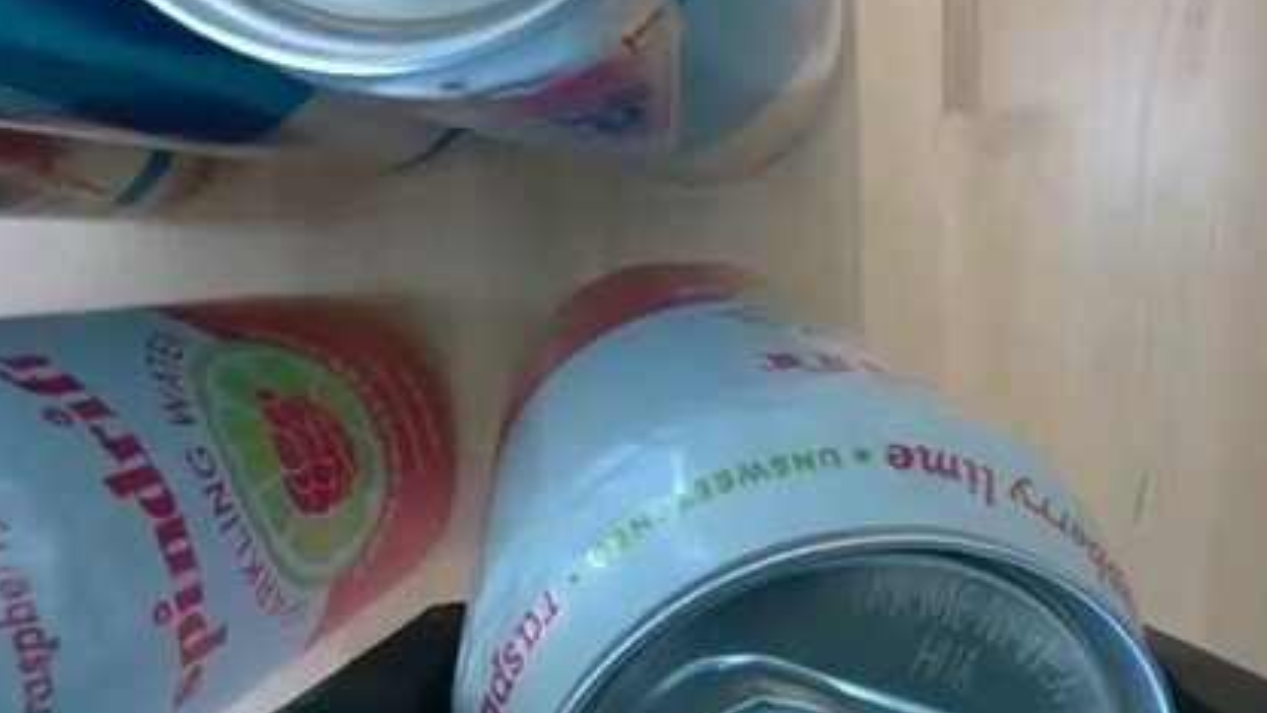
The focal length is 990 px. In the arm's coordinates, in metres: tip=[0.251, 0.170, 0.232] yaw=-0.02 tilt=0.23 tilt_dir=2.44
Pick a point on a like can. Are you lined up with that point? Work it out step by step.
Like can: pixel (83, 546)
Spot straight below the gripper: (818, 663)
Gap right in the picture: about -0.078 m
Gap up in the picture: about 0.013 m
Picture right, in the arm's axes = (cos(yaw), sin(yaw)) = (cos(-0.02), sin(-0.02)) = (1.000, -0.020)
Picture up, in the arm's axes = (-sin(yaw), cos(yaw)) = (0.020, 1.000)
Move = gap right * picture right + gap up * picture up = -0.078 * (1.000, -0.020) + 0.013 * (0.020, 1.000) = (-0.078, 0.015) m
Goal = tip + move = (0.251, 0.170) + (-0.078, 0.015) = (0.173, 0.185) m
Length of the move = sqrt((-0.078)^2 + 0.015^2) = 0.079 m
Lined up (within 0.02 m)? 0.079 >= 0.02, so no
